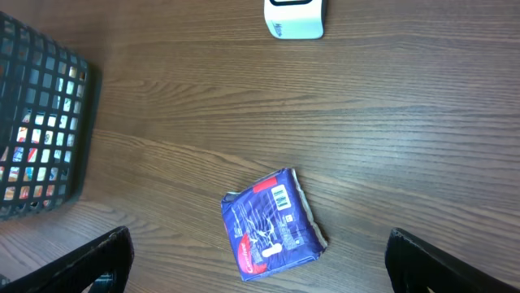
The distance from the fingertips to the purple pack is 280 mm.
